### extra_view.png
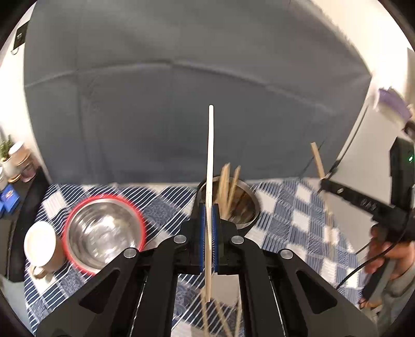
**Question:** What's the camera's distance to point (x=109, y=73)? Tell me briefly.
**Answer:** Looks like 218mm.

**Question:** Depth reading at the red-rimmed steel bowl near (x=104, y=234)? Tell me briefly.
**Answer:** Estimated at 273mm.

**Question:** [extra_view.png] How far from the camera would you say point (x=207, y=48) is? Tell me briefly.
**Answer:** That's 237mm.

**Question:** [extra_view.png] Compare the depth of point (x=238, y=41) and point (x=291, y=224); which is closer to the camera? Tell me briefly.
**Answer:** Point (x=238, y=41) is nearer the lens.

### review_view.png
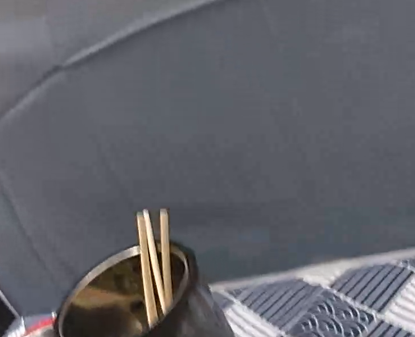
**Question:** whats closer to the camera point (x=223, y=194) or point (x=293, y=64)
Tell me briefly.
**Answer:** Point (x=293, y=64) is nearer the lens.

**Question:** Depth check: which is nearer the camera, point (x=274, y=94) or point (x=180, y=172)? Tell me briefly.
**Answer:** Point (x=274, y=94) sits closer.

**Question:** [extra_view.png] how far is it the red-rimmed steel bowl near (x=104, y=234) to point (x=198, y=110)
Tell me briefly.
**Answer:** My estimate is 335mm.

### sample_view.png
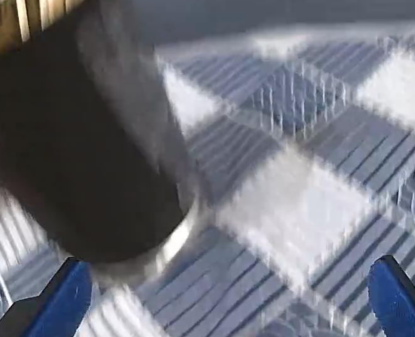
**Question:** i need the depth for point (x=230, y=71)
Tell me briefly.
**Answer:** Close to 341mm.

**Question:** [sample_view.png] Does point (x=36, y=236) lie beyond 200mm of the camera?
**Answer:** yes

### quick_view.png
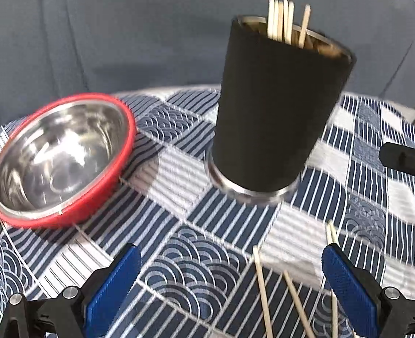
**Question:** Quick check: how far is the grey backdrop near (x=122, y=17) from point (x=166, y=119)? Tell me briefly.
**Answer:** 172mm

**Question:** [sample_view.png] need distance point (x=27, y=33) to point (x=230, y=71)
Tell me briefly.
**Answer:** Approximately 242mm.

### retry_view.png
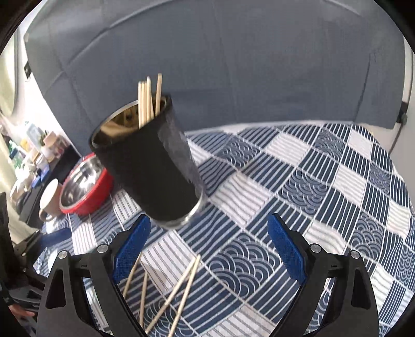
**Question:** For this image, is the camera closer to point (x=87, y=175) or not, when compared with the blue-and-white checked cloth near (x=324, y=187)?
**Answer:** no

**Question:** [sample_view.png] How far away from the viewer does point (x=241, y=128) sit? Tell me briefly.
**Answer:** Roughly 291mm from the viewpoint.

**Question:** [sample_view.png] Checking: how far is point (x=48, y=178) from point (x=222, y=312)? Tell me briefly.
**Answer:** 116mm

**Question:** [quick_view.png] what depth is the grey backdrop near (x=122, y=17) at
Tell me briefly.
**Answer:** Its depth is about 252mm.

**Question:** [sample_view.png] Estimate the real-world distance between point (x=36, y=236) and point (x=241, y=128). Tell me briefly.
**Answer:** approx 177mm

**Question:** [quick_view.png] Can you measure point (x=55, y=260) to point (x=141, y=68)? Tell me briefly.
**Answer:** Best guess: 295mm.

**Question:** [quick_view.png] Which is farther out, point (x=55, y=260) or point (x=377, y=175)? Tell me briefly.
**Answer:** The farther one is point (x=377, y=175).

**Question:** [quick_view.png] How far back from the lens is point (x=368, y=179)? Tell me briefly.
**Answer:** That's 272mm.

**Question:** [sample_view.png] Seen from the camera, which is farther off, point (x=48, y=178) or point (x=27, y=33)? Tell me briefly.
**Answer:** It's point (x=48, y=178).

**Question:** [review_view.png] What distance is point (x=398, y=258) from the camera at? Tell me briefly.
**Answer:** About 348mm from the camera.

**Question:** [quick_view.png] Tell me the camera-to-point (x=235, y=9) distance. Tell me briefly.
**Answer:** Its depth is about 277mm.

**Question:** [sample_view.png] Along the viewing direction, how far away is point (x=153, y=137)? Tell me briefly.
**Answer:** Estimated at 177mm.

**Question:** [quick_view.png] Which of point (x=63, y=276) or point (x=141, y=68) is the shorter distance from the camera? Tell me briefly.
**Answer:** Point (x=63, y=276), I think.

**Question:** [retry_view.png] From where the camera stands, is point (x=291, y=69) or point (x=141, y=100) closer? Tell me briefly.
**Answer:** That would be point (x=141, y=100).

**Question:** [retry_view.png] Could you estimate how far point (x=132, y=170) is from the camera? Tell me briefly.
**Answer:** Around 146mm.

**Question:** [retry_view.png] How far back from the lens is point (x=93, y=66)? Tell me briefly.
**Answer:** Somewhere near 240mm.

